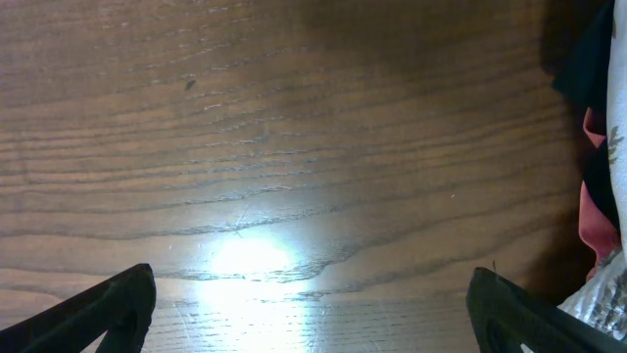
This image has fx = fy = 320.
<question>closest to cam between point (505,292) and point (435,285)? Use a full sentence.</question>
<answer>Point (505,292) and point (435,285) differ in depth, and the closer of them is point (505,292).</answer>
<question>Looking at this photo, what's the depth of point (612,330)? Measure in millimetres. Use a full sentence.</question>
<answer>From where the picture was taken, point (612,330) is about 138 mm away.</answer>
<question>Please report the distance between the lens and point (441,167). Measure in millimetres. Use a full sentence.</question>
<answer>Relative to the camera, point (441,167) sits at a depth of 167 mm.</answer>
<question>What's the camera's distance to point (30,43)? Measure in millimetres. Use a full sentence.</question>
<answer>Point (30,43) sits 168 mm from the camera.</answer>
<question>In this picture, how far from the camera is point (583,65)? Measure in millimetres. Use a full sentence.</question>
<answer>The photo places point (583,65) at a depth of 146 mm.</answer>
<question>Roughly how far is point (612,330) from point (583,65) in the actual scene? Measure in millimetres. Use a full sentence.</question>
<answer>A straight line from point (612,330) to point (583,65) would be 119 mm long.</answer>
